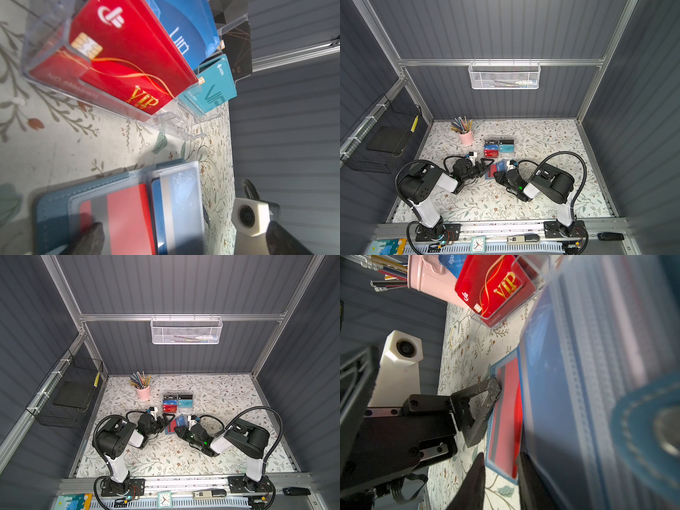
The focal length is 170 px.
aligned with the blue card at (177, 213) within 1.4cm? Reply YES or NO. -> NO
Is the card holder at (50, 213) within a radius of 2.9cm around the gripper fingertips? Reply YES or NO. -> NO
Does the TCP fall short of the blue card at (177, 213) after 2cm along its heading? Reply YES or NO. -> YES
